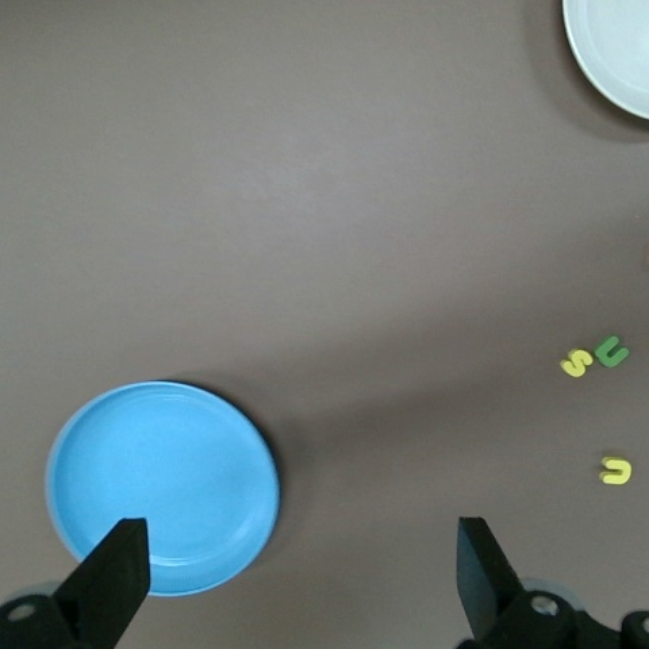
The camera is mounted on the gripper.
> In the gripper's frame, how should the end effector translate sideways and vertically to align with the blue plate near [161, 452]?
Move 148 mm left and 73 mm down.
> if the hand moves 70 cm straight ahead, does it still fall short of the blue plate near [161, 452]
no
